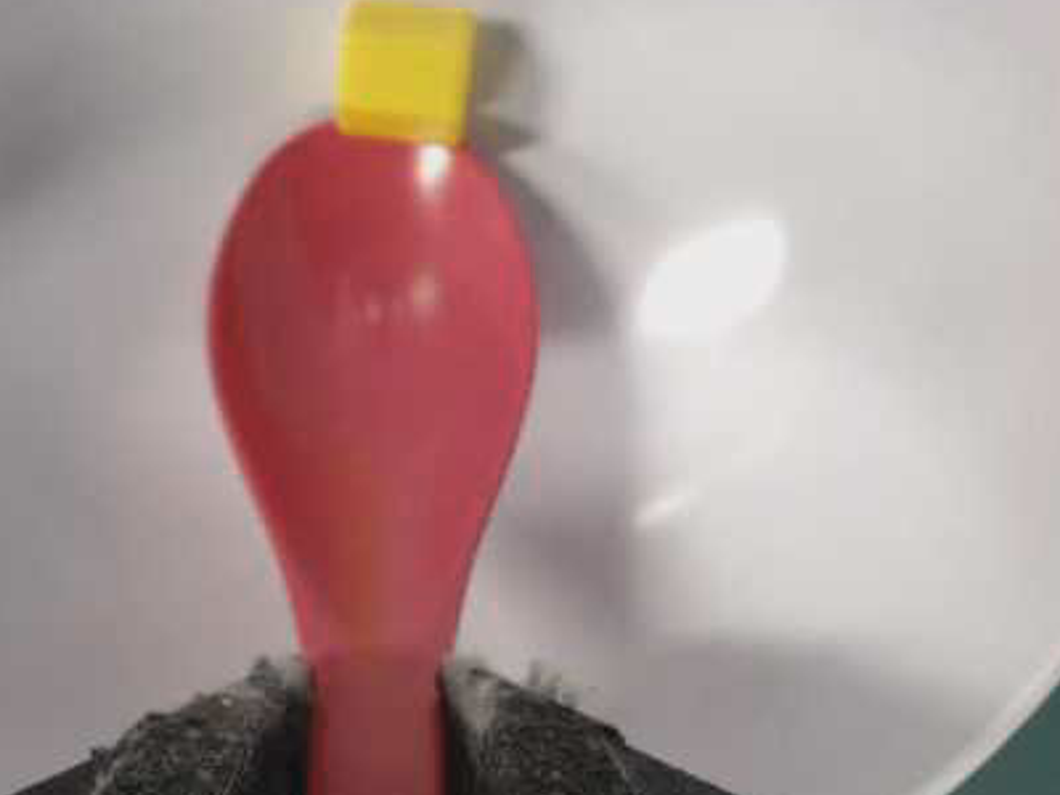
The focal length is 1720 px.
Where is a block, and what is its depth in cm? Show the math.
Position in the image: (404, 70)
Edges: (341, 64), (470, 78)
Apparent size = sqrt((470 - 341)**2 + (78 - 64)**2) = 130 px
Physical size ~ 1.5 cm
Depth = focal length * physical size / apparent size = 1720 * 1.5 / 130 = 19.8 cm
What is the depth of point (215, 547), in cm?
20.8
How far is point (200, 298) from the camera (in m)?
0.21
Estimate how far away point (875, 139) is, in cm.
19.2
